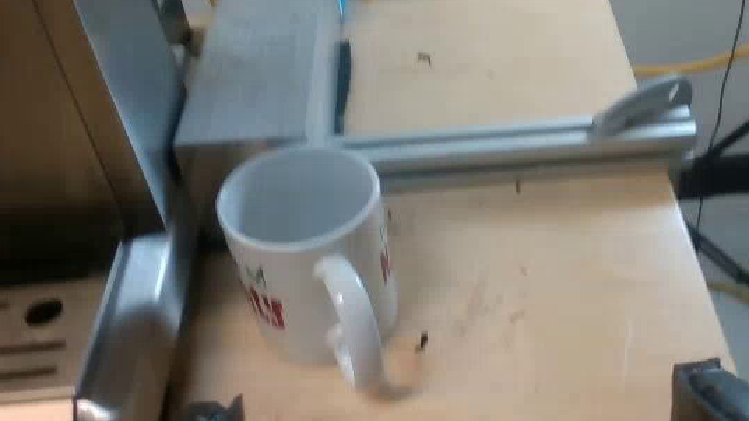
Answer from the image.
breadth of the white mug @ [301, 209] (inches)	3
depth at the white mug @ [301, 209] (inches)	18
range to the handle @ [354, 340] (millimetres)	398
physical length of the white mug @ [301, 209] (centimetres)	12
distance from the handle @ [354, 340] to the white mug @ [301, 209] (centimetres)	10
